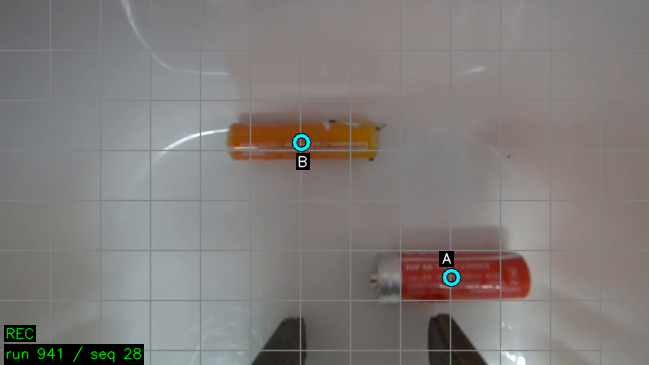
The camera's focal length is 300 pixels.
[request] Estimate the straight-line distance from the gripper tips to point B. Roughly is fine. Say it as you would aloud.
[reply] six centimetres
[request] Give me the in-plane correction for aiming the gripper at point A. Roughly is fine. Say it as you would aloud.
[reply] right three centimetres / up two centimetres
